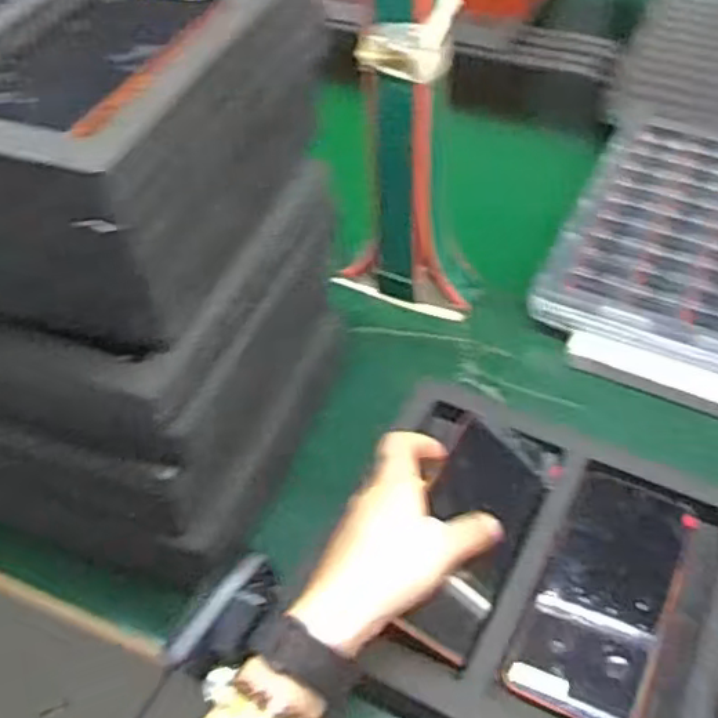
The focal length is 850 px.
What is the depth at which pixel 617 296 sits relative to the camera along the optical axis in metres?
0.674

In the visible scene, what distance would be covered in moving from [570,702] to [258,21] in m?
0.416

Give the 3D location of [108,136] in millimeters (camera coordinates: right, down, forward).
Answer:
(-107, -95, 366)

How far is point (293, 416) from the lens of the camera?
0.599m

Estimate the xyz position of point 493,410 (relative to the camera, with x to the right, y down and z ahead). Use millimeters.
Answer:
(105, 40, 659)

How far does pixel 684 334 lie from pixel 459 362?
0.580 feet

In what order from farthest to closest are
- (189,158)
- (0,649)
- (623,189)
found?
1. (0,649)
2. (623,189)
3. (189,158)

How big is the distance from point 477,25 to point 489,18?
0.049m

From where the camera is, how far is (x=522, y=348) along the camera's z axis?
692 mm

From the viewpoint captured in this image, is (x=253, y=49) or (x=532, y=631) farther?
(x=532, y=631)

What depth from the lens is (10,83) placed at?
0.414 m

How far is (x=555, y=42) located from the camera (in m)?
1.071

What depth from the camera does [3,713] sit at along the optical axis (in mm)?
1318

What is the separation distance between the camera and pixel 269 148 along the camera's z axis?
492 millimetres

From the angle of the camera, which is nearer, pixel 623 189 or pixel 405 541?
pixel 405 541

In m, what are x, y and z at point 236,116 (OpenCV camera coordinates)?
(-0.064, -0.127, 0.446)

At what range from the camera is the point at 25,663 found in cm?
134.2

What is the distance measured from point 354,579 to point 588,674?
0.157 meters

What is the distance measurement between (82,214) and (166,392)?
111mm

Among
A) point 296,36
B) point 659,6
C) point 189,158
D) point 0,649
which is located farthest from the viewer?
point 0,649

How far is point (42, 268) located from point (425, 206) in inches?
13.37

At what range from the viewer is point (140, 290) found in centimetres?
40.9

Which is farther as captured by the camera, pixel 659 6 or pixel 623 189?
pixel 659 6
